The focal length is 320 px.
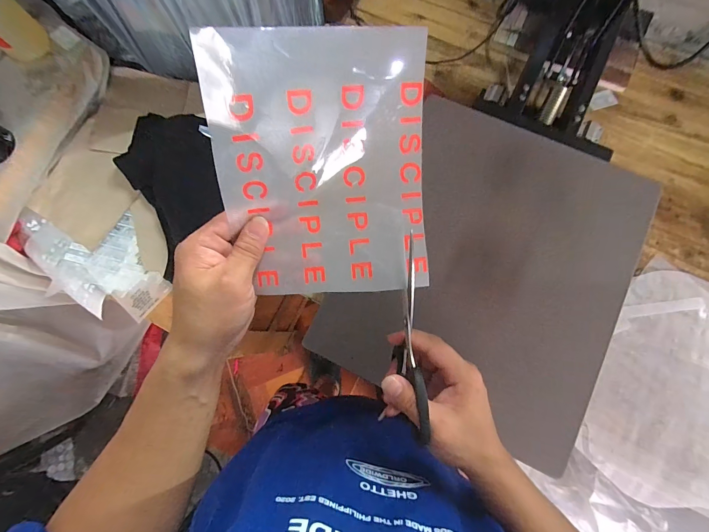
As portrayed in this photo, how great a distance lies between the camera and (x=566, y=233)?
18.75 inches

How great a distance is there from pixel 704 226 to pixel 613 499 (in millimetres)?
597

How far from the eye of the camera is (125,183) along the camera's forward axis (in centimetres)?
74.3

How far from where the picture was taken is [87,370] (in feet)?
3.70

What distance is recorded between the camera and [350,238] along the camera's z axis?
10.79 inches

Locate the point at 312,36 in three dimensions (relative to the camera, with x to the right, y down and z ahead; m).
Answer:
(-0.027, -0.145, 0.205)

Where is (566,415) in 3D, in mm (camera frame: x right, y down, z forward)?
(282, 199, 431)

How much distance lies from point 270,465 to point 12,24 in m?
0.92

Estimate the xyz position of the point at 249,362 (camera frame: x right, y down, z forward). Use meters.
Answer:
(-0.435, 0.398, 1.334)

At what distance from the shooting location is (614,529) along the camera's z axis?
0.71 metres

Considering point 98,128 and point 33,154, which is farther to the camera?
point 98,128

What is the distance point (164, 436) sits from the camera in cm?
25.4

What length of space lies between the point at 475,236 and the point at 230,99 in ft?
1.28

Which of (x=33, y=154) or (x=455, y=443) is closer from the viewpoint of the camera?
(x=455, y=443)

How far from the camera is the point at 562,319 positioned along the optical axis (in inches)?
17.91

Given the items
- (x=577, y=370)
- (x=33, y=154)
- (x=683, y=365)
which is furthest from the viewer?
(x=33, y=154)

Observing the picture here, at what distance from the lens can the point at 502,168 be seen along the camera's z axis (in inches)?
19.54

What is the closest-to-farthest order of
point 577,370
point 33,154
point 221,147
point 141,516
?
point 221,147 < point 141,516 < point 577,370 < point 33,154

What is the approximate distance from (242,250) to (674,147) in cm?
87.0

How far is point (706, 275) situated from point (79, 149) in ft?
4.40

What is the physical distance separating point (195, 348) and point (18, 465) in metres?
1.32

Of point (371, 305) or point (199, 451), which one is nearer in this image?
point (199, 451)

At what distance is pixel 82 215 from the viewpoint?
741 millimetres
